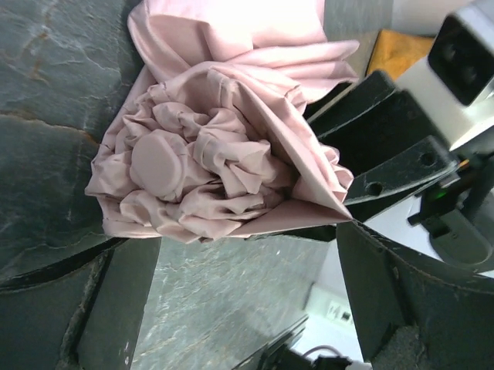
Please find the distance between the pink fabric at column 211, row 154 and the gripper's fingertips. -> 2.4 in.
